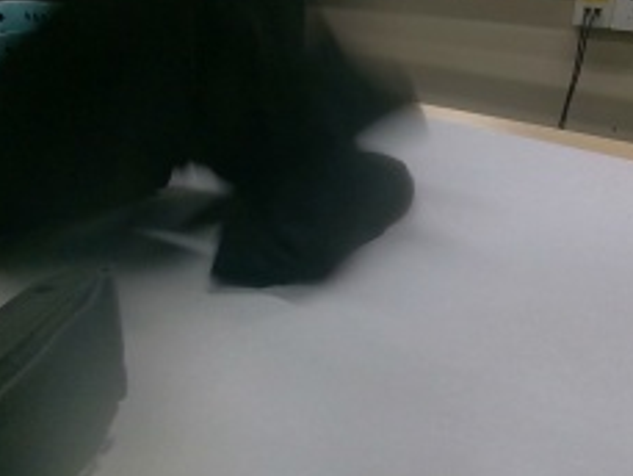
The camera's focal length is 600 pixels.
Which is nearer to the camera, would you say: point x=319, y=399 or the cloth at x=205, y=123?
Point x=319, y=399.

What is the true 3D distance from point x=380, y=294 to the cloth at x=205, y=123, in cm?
About 11.5cm.

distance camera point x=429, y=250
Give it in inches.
The camera is 12.1in from point x=429, y=250.

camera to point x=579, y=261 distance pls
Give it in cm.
About 29.3cm from the camera.

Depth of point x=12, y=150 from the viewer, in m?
That's 0.276m.

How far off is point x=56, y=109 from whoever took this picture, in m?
Roughly 0.268m.

